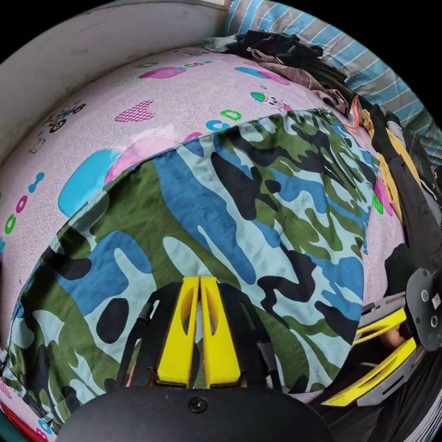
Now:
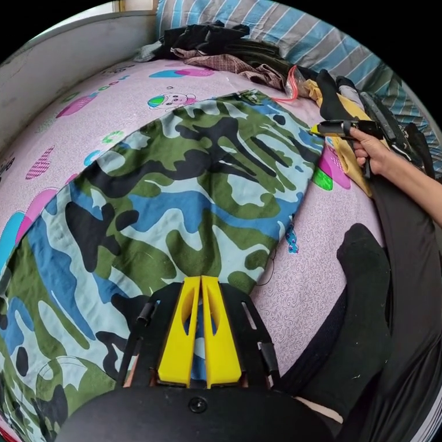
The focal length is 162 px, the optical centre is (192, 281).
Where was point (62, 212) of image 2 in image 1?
[208, 157]
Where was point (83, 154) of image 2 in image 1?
[202, 117]
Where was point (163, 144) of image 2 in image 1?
[285, 137]
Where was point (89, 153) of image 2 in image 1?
[210, 120]
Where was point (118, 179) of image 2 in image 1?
[258, 151]
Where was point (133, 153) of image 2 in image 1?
[269, 135]
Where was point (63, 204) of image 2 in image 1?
[209, 151]
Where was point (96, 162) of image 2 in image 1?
[238, 128]
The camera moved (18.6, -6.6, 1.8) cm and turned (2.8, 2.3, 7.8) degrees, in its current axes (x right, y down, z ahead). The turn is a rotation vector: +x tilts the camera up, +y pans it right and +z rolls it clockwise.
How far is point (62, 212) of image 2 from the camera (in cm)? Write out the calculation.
Match in image 1: (208, 157)
Lens distortion: too large to triangulate
Depth by eye ~ 18.5 cm
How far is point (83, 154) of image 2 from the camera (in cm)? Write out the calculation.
Match in image 1: (202, 117)
Lens distortion: too large to triangulate
Depth by eye ~ 22.2 cm
